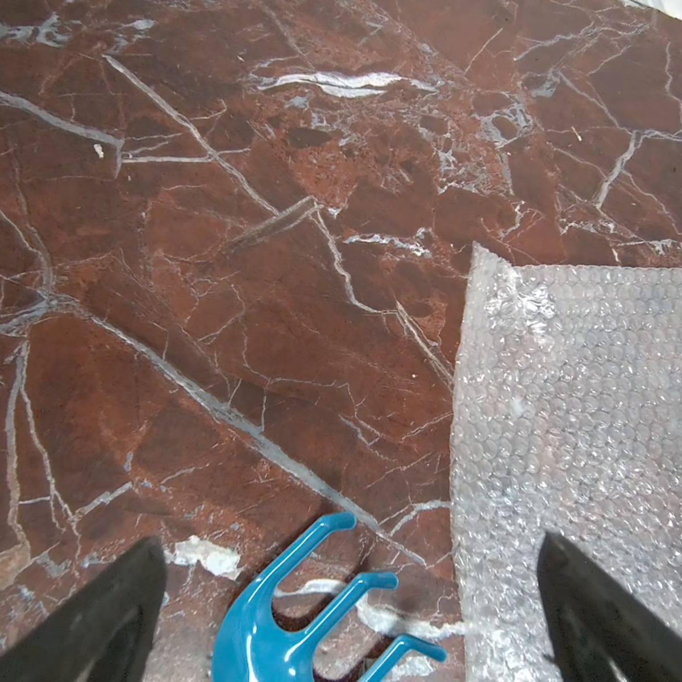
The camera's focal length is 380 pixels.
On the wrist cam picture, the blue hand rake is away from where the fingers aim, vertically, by 10.4 cm down.
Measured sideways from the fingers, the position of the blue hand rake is 3.8 cm to the left.
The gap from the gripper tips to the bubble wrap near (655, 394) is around 24.9 cm.
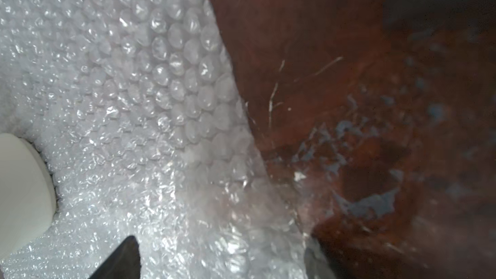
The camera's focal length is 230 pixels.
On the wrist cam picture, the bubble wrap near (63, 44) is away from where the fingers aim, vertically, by 6.2 cm up.
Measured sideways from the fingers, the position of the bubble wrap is 9.5 cm to the left.
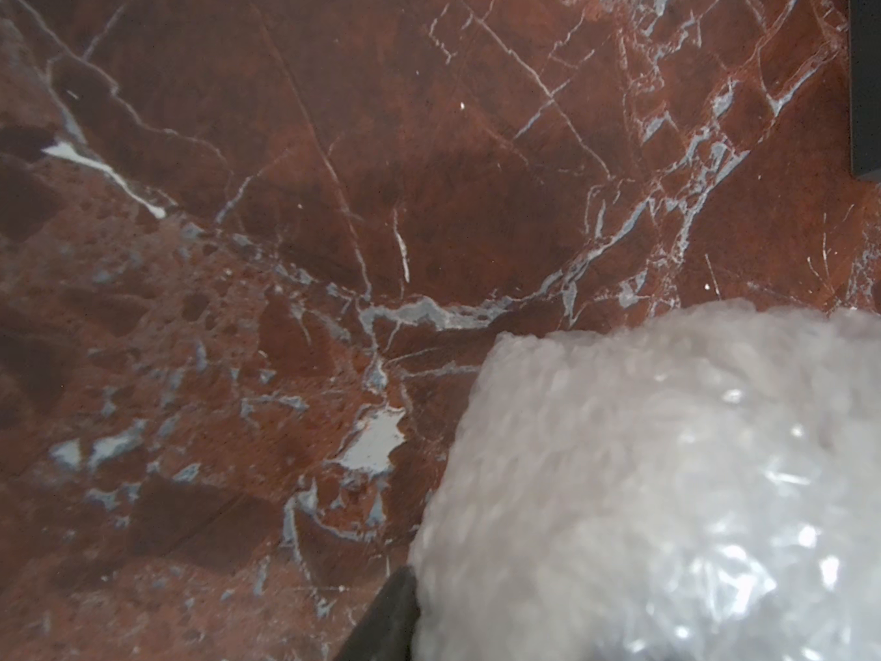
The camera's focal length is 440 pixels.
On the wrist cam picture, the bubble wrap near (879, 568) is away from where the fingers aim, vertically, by 3.7 cm up.
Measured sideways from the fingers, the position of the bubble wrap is 4.9 cm to the right.
